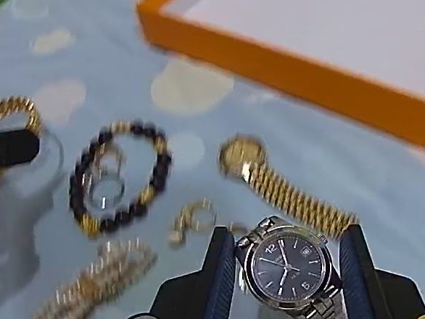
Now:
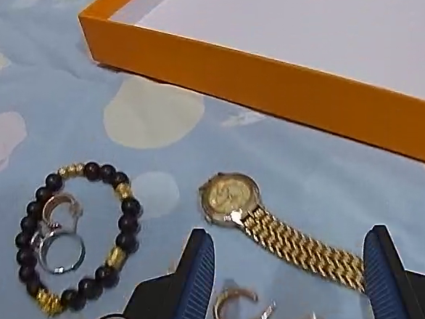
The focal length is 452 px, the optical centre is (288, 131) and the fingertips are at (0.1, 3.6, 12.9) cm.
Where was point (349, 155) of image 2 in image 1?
[345, 132]
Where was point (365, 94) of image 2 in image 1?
[359, 82]
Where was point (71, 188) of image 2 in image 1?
[119, 141]
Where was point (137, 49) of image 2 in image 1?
[182, 36]
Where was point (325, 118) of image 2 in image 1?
[330, 100]
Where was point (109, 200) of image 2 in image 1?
[148, 152]
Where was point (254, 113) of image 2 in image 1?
[273, 92]
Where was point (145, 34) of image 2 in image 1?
[189, 26]
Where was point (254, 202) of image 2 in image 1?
[260, 159]
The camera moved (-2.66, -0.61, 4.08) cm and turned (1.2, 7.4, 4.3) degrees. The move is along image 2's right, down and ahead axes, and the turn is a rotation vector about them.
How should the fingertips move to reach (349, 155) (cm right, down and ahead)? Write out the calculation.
In image 1: (345, 132)
Lens distortion: small
Corrected for the turn = (345, 132) rotated by (-1.2, -7.4, -4.3) degrees = (287, 139)
Parallax in x = 287 - 349 = -62 px
Pixels from centre = 287 - 288 = -1 px
Depth = (focal length × move right - pixels from centre × move ahead) / parallax = (452 × (-2.66) - (-1) × 4.08) / (-62) = (-1202.32 - (-4.08)) / (-62) = -1198.24 / (-62) = 19.3 cm
Right of the camera = (x - centre x) × depth / focal length = (349 - 288) × 19.3 / 452 = 2.6 cm
Down from the camera = (y - centre y) × depth / focal length = (155 - 131) × 19.3 / 452 = 1.0 cm
Offset = (right, down, depth) - fingertips = (2.6, 1.0, 19.3) - (0.1, 3.6, 12.9) = (2.5, -2.6, 6.4) cm
If I closed now, would that point be between the fingertips? no
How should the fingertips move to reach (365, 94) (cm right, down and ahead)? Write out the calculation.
In image 1: (359, 82)
Lens distortion: small
Corrected for the turn = (359, 82) rotated by (-1.2, -7.4, -4.3) degrees = (297, 89)
Parallax in x = 297 - 365 = -68 px
Pixels from centre = 297 - 288 = 9 px
Depth = (focal length × move right - pixels from centre × move ahead) / parallax = (452 × (-2.66) - 9 × 4.08) / (-68) = (-1202.32 - 36.72) / (-68) = -1239.04 / (-68) = 18.2 cm
Right of the camera = (x - centre x) × depth / focal length = (365 - 288) × 18.2 / 452 = 3.1 cm
Down from the camera = (y - centre y) × depth / focal length = (94 - 131) × 18.2 / 452 = -1.5 cm
Offset = (right, down, depth) - fingertips = (3.1, -1.5, 18.2) - (0.1, 3.6, 12.9) = (3.0, -5.1, 5.3) cm
If I closed now, would that point be between the fingertips? no
